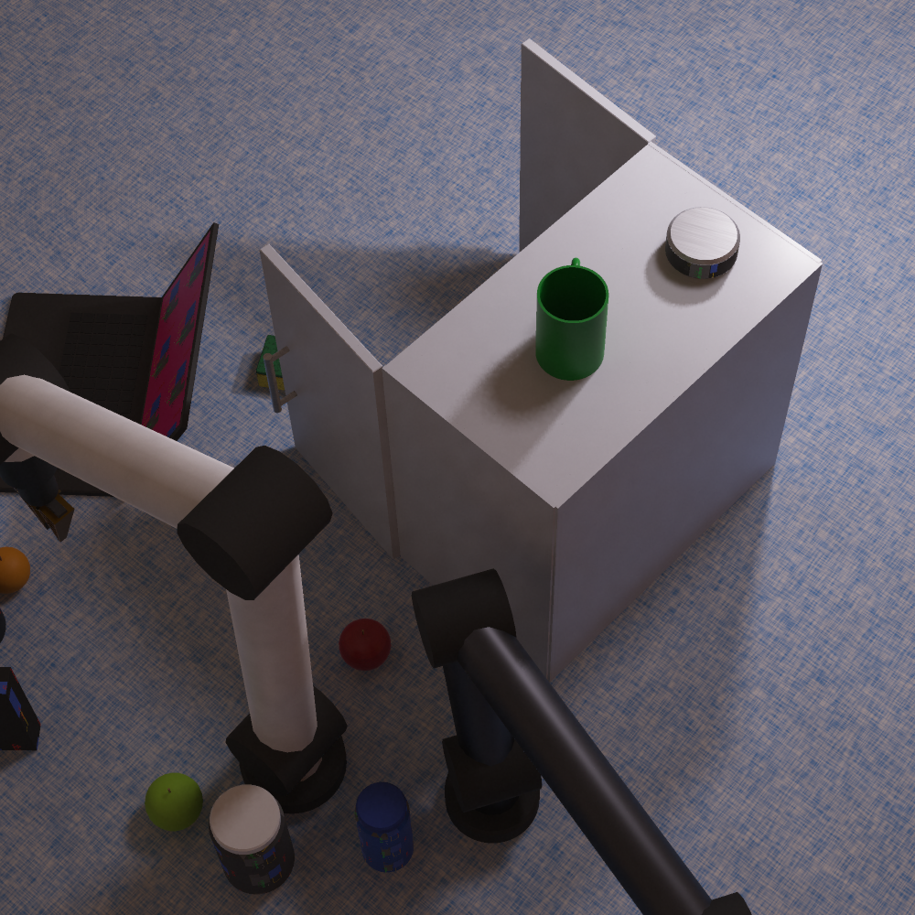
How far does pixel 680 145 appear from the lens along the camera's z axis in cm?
286.9

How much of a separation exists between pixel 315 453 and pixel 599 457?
23.06 inches

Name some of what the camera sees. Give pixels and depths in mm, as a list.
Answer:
- mug (566, 339): 2040 mm
- jar (252, 839): 2148 mm

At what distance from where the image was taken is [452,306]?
2.719 m

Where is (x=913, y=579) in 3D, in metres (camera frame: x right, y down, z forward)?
(0.602, 0.161, 2.471)

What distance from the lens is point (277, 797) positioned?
7.531ft

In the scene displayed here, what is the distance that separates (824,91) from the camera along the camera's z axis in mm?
2919

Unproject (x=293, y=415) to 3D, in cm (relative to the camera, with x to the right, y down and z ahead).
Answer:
(-22.0, -5.6, 251.1)

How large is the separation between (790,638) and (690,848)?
0.319 m

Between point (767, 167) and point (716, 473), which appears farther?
point (767, 167)

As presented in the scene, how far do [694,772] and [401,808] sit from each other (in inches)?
15.74

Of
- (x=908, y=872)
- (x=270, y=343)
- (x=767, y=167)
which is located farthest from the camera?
(x=767, y=167)

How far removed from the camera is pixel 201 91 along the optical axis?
9.670 feet

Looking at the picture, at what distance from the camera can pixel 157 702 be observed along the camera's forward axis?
2.403 metres

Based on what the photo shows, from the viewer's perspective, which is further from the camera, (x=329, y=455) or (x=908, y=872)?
(x=329, y=455)

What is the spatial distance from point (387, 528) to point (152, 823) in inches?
18.71

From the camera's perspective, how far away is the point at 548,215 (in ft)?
8.545

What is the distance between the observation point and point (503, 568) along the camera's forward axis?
2.252 m
